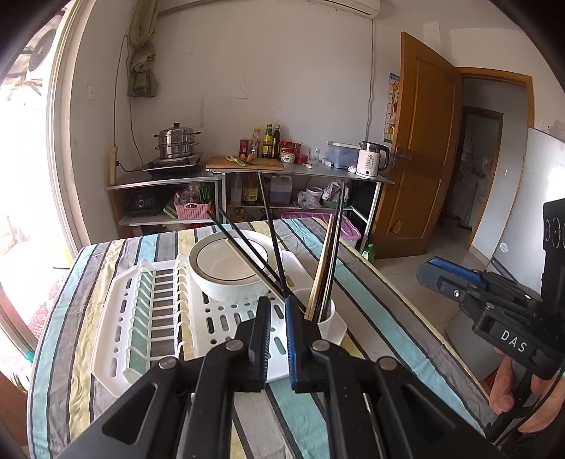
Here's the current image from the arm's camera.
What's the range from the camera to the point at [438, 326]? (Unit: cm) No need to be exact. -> 114 cm or so.
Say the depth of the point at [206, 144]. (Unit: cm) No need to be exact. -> Looks like 140 cm.
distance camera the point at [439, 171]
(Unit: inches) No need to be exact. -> 56 in from the camera.
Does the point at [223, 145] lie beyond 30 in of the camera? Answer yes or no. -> yes
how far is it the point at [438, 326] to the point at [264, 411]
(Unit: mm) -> That's roughly 1507 mm.
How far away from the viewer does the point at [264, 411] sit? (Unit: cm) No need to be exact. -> Approximately 21 cm.
